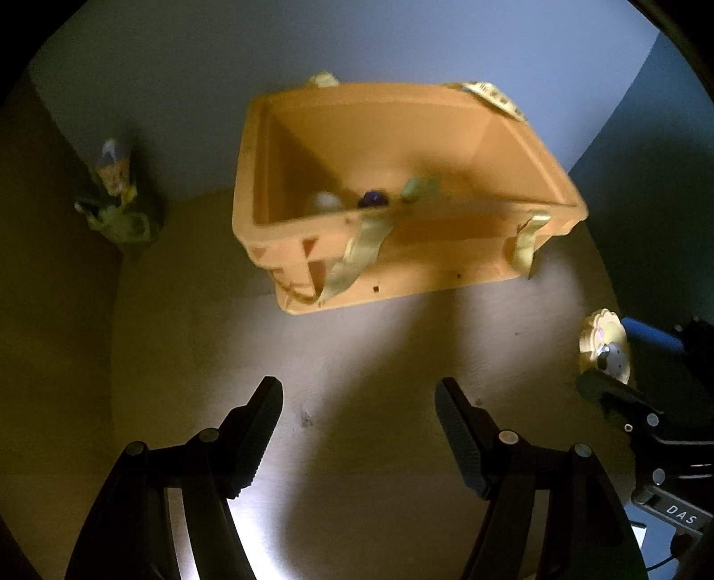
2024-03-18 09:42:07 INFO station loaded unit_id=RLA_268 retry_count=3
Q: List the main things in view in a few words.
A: Orange basket, ribbons, small items, black gripper fingers, robot arm
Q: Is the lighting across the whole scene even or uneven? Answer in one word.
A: Uneven
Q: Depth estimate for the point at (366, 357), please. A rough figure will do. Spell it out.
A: Twenty-seven centimetres.
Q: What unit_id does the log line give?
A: RLA_268
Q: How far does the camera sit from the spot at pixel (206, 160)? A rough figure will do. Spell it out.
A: Twenty-seven centimetres.
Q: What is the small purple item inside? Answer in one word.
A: Basket
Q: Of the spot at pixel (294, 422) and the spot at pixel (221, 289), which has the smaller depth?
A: The spot at pixel (294, 422).
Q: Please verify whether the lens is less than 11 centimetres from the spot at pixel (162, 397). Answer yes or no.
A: No.
